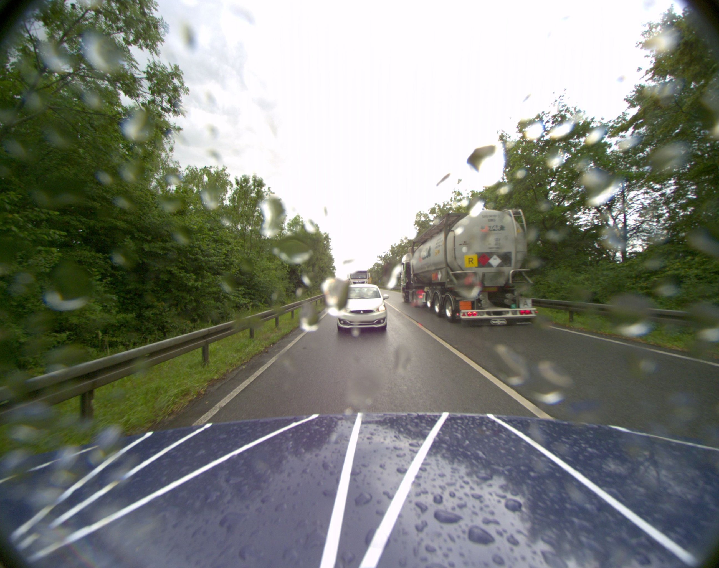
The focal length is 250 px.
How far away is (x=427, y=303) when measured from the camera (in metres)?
13.0

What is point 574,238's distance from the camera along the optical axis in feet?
55.9

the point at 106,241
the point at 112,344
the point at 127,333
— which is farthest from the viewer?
the point at 106,241

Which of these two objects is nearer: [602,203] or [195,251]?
[195,251]

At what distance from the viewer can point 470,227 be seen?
281 inches

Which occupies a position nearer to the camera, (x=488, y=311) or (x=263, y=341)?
(x=488, y=311)

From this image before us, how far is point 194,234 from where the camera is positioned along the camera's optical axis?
974 centimetres

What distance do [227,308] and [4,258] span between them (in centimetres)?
698

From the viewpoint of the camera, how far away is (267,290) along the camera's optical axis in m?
16.0

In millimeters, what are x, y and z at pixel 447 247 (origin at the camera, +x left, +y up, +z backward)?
(-3038, 1375, -8859)

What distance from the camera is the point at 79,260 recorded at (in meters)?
6.25

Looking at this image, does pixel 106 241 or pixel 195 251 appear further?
pixel 195 251

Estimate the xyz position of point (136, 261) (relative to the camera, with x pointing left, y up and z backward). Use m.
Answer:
(7.13, 0.82, -8.02)

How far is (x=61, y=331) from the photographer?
5.43 metres

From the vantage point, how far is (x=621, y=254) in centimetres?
1438

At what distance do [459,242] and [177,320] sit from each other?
394 inches

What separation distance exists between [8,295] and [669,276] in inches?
661

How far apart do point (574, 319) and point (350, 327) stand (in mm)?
7167

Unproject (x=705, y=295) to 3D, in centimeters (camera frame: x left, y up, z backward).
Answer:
(-908, -22, -666)

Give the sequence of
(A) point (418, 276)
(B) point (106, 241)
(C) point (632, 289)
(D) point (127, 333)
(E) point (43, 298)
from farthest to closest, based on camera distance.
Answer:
(A) point (418, 276) > (C) point (632, 289) > (B) point (106, 241) > (D) point (127, 333) > (E) point (43, 298)

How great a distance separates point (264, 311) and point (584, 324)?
14.7 meters

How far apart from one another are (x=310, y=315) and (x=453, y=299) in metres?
6.86

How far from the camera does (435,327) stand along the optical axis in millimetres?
8759
